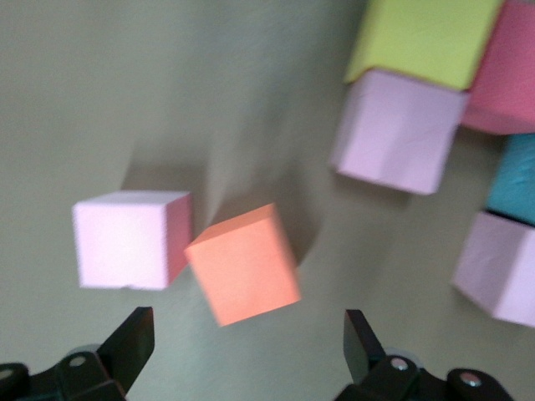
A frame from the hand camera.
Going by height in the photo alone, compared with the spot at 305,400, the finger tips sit higher.
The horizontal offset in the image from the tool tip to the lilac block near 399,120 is 8.9 centimeters to the right.
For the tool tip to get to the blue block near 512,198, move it 18.6 centimeters to the right, 6.0 centimeters up and 7.5 centimeters forward.
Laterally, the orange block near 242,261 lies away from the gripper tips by 0.8 centimeters to the left.
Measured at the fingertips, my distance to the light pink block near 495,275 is 18.1 centimeters.
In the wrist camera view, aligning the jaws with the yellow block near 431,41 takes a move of 10.5 centimeters to the right and 15.5 centimeters up.
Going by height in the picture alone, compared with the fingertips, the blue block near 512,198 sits higher.
